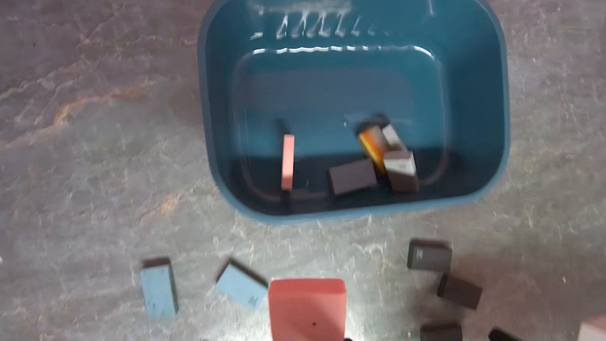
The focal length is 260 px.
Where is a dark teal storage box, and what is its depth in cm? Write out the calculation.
Pixel: (212, 94)
Edge pixels: (201, 108), (507, 82)
Span in the image = √((507 − 201)² + (108 − 82)²) = 307 px
Actual span ≈ 24.5 cm
Distance from the camera = focal length × actual span / span in the image = 260 × 24.5 / 307 = 20.7 cm
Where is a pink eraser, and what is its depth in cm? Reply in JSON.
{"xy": [306, 317], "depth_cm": 8.6}
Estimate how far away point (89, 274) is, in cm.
23.7
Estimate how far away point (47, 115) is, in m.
0.227
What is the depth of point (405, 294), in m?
0.284
